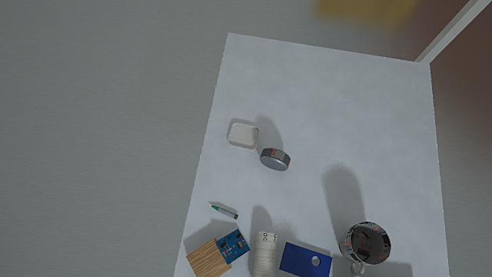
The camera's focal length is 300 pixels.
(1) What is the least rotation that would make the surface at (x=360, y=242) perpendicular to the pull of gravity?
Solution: 0 deg
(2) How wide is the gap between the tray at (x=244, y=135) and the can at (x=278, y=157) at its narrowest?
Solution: 3.1 centimeters
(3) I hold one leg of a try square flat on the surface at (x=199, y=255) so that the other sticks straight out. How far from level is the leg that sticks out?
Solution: 90 deg
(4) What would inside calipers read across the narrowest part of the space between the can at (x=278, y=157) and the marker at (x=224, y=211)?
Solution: 16.1 centimeters
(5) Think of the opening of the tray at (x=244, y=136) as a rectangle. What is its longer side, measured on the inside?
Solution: 8.5 centimeters
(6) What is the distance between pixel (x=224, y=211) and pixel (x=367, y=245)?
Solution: 39.9 centimeters
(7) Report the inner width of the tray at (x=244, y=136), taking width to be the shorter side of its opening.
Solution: 7.4 centimeters
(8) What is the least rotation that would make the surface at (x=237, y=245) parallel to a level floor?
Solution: 26 deg
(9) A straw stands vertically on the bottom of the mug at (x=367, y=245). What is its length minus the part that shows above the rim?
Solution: 10.2 centimeters
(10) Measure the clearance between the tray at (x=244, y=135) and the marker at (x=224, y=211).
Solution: 18.3 centimeters
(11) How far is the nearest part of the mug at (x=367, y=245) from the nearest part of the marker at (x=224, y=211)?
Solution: 27.9 centimeters
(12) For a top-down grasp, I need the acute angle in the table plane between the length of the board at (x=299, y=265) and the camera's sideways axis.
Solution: 18 deg
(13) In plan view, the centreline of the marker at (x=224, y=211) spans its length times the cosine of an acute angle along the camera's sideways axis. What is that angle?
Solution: 23 deg
